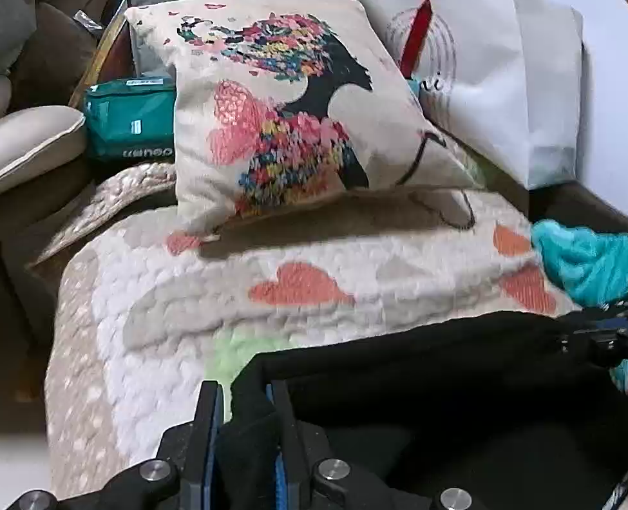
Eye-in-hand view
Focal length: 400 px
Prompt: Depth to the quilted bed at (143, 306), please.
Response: ~31.8cm.

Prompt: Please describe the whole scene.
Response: A black gripper is holding dark fabric in front of a seat or bed covered with a patterned quilt. A printed cushion rests at the back, with a white bag on its right and a teal package on its left. A fluffy turquoise item lies at the right edge.

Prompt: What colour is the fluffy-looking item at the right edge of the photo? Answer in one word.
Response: Turquoise

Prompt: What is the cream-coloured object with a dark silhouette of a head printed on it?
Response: It is a cushion with a print of a woman's profile and colourful flowers.

